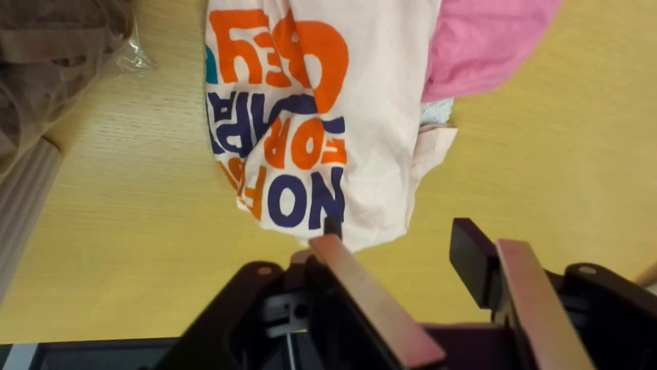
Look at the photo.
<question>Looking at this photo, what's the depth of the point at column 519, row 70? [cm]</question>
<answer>Around 33.7 cm.</answer>
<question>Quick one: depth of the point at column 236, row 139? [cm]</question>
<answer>It's about 28.4 cm away.</answer>
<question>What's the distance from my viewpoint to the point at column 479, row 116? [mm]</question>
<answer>About 360 mm from the camera.</answer>
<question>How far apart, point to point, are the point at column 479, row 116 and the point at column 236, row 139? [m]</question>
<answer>Around 0.229 m, point to point.</answer>
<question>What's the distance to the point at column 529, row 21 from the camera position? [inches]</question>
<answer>Close to 9.2 in.</answer>
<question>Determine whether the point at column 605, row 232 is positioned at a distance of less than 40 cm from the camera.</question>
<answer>No</answer>
